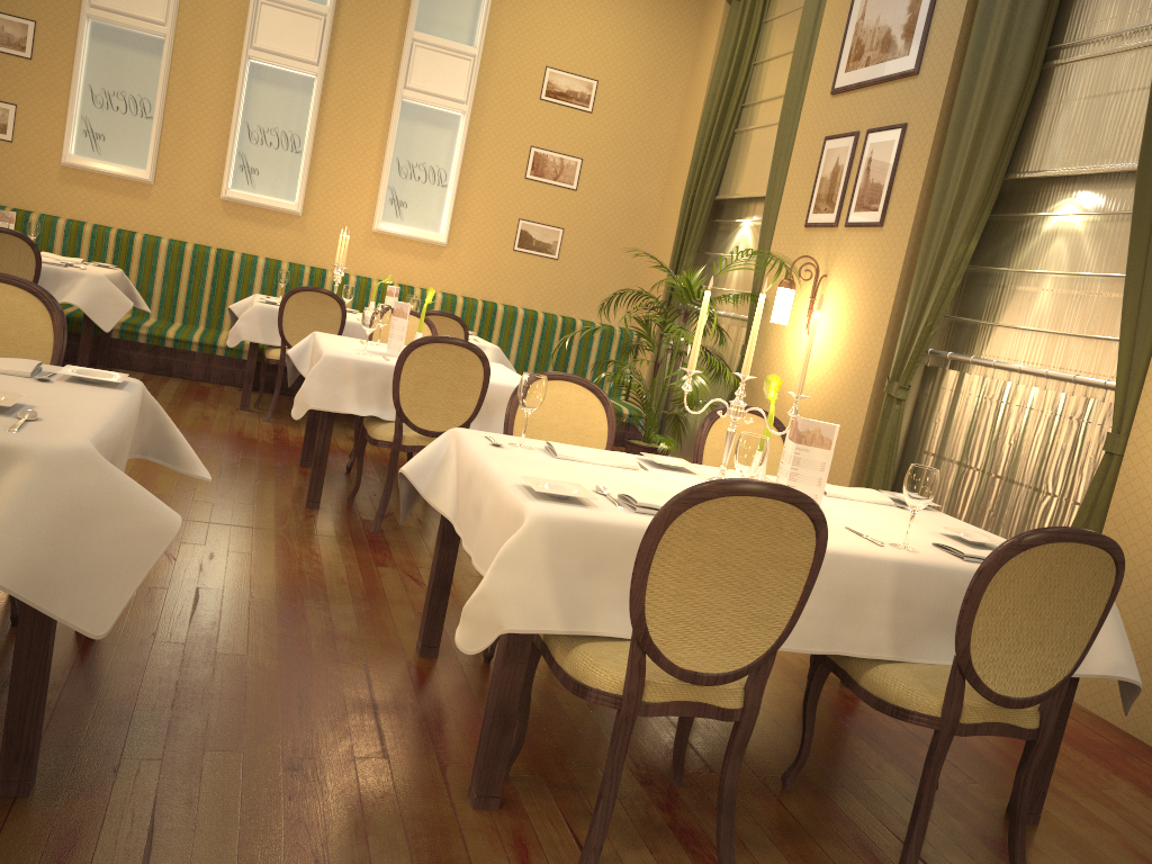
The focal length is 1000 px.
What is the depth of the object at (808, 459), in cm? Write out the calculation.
Opposite edges: (835, 424), (816, 502)
Real size ≈ 24.0 cm
Size in the image = √((835 - 816)² + (502 - 424)²) = 80 px
Depth = focal length × real size / size in the image = 1000 × 24.0 / 80 = 300.0 cm
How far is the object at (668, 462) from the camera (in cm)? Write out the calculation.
Opposite edges: (639, 457), (693, 466)
Real size ≈ 17.9 cm
Size in the image = √((693 - 639)² + (466 - 457)²) = 55 px
Depth = focal length × real size / size in the image = 1000 × 17.9 / 55 = 325.5 cm
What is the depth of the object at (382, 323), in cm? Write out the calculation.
Opposite edges: (384, 302), (379, 342)
Real size ≈ 22.5 cm
Size in the image = √((384 - 379)² + (342 - 302)²) = 40 px
Depth = focal length × real size / size in the image = 1000 × 22.5 / 40 = 562.5 cm
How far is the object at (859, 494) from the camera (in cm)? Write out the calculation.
Opposite edges: (824, 490), (892, 499)
Real size ≈ 23.8 cm
Size in the image = √((892 - 824)² + (499 - 490)²) = 69 px
Depth = focal length × real size / size in the image = 1000 × 23.8 / 69 = 344.9 cm
